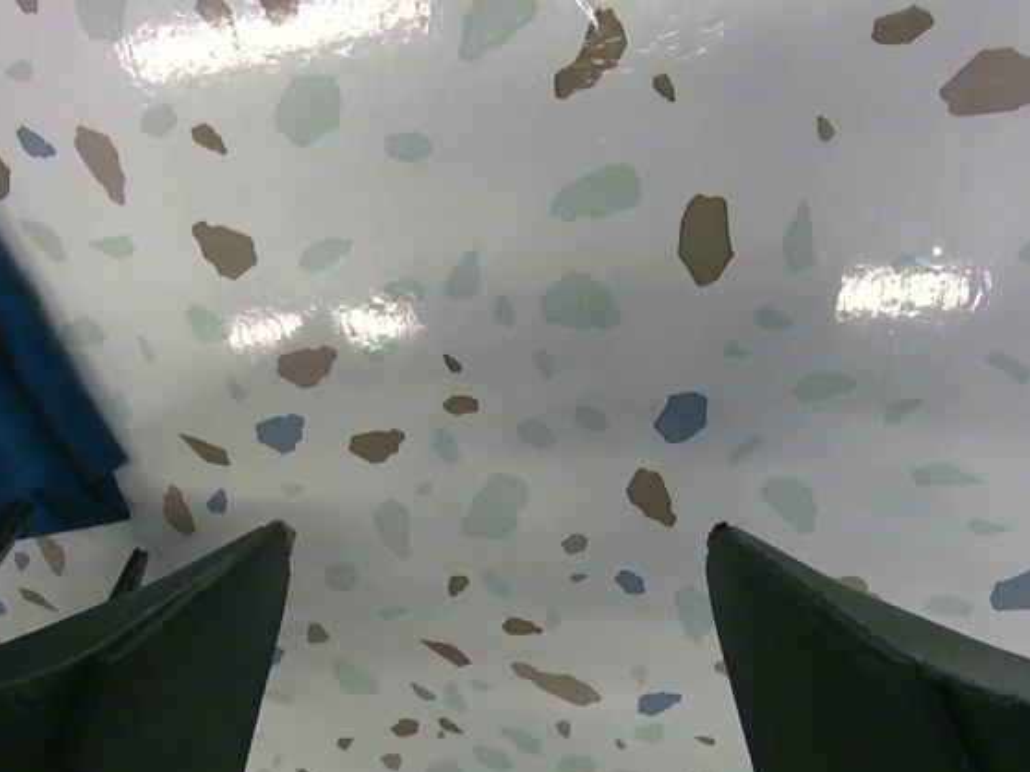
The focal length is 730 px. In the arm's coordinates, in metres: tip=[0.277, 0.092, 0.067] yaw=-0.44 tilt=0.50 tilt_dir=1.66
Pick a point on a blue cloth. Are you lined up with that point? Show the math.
Blue cloth: at (0, 425)
Where the gripper would land: (553, 429)
Gap right in the picture ≈ -0.173 m
Gap up in the picture ≈ -0.008 m
Picture right, in the arm's axes = (cos(yaw), sin(yaw)) = (cos(-0.44), sin(-0.44)) = (0.905, -0.426)
Picture up, in the arm's axes = (-sin(yaw), cos(yaw)) = (0.426, 0.905)
Move = gap right × picture right + gap up × picture up = -0.173 × (0.905, -0.426) + (-0.008) × (0.426, 0.905) = (-0.160, 0.066) m
New position = tip + move = (0.277, 0.092) + (-0.160, 0.066) = (0.117, 0.158) m
Length of the move = √((-0.160)² + 0.066²) = 0.173 m
Lined up (within 0.02 m)? 0.173 ≥ 0.02, so no
